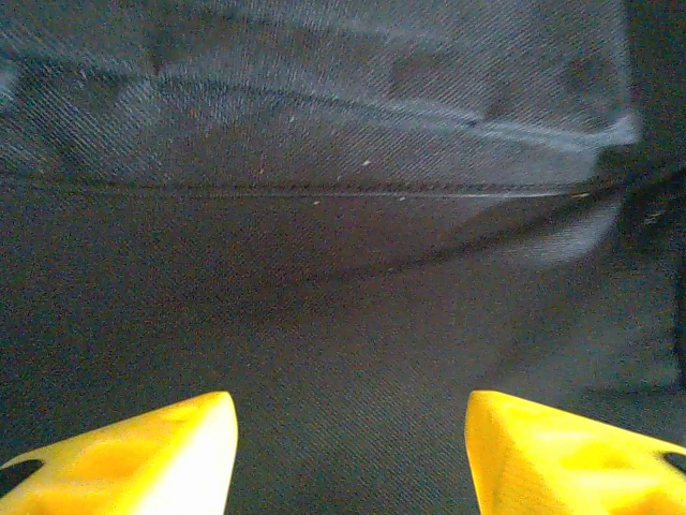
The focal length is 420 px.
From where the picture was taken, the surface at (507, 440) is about 7.1cm away.
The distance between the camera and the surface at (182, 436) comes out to 7.1cm.
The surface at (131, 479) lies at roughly 6.1cm from the camera.
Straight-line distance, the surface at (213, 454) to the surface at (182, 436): 1.3cm.
